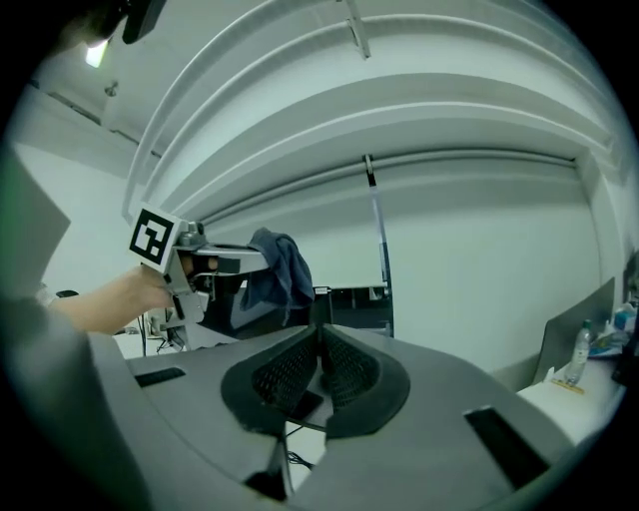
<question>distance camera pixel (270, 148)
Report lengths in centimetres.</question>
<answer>72.7 cm.</answer>
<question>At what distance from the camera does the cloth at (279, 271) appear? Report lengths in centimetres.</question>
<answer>21.4 cm.</answer>
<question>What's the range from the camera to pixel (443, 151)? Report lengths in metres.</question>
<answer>0.528 m.</answer>
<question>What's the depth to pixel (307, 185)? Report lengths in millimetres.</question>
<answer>819 mm.</answer>
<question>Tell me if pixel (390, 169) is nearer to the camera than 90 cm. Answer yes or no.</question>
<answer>Yes.</answer>
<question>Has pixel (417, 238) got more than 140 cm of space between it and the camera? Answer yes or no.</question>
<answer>No.</answer>
